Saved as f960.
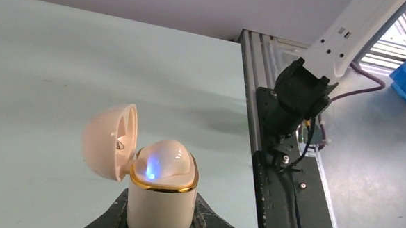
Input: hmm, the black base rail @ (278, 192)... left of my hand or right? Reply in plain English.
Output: For the black base rail @ (278, 192), it's right.
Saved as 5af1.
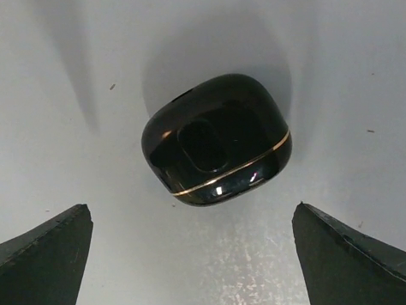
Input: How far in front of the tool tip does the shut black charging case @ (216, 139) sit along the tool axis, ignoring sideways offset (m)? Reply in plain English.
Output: Close to 0.011 meters.
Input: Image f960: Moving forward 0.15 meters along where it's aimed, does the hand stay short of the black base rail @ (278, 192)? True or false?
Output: True
